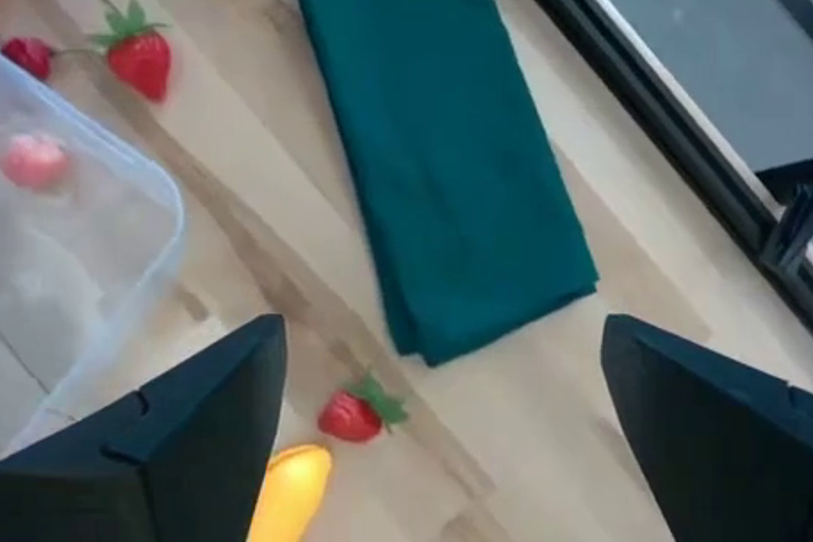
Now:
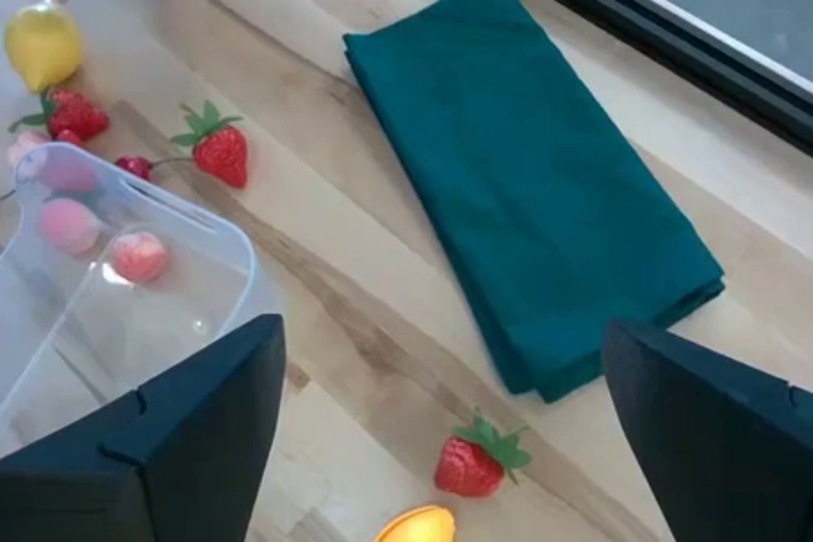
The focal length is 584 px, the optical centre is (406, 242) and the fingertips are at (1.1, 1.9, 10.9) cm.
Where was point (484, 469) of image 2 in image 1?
[367, 422]
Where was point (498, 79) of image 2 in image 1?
[445, 49]
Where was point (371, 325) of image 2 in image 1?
[278, 271]
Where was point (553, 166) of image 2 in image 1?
[478, 150]
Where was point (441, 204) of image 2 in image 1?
[368, 168]
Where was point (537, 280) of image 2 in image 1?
[443, 258]
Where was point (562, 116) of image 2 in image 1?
[496, 103]
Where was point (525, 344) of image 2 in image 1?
[421, 315]
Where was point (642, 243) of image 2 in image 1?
[540, 239]
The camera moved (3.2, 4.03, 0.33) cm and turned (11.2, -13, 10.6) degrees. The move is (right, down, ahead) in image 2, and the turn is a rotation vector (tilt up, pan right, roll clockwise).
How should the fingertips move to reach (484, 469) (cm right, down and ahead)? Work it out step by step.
Same point in image 1: (367, 422)
Lens distortion: small
Corrected for the turn = (367, 422) rotated by (-11.2, 13, -10.6) degrees = (552, 553)
Disparity in y = 553 - 469 = 84 px
Pixels from centre = 553 - 242 = 311 px
Depth = (focal length × move down - pixels from centre × move ahead) / disparity = (584 × 4.03 - 311 × 0.33) / 84 = (2353.52 - 102.63) / 84 = 2250.89 / 84 = 26.8 cm
Right of the camera = (x - centre x) × depth / focal length = (484 - 406) × 26.8 / 584 = 3.6 cm
Down from the camera = (y - centre y) × depth / focal length = (469 - 242) × 26.8 / 584 = 10.4 cm
From the fingertips = (right, down, depth) - fingertips = (3.6, 10.4, 26.8) - (1.1, 1.9, 10.9) = (2.5, 8.5, 15.9) cm
Between the fingers? no
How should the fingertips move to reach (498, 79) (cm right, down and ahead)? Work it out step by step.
Same point in image 1: (445, 49)
Lens distortion: small
Corrected for the turn = (445, 49) rotated by (-11.2, 13, -10.6) degrees = (551, 149)
Disparity in y = 149 - 79 = 70 px
Pixels from centre = 149 - 242 = -93 px
Depth = (focal length × move down - pixels from centre × move ahead) / disparity = (584 × 4.03 - (-93) × 0.33) / 70 = (2353.52 - (-30.69)) / 70 = 2384.21 / 70 = 34.1 cm
Right of the camera = (x - centre x) × depth / focal length = (498 - 406) × 34.1 / 584 = 5.4 cm
Down from the camera = (y - centre y) × depth / focal length = (79 - 242) × 34.1 / 584 = -9.5 cm
From the fingertips = (right, down, depth) - fingertips = (5.4, -9.5, 34.1) - (1.1, 1.9, 10.9) = (4.3, -11.4, 23.2) cm
Between the fingers? no
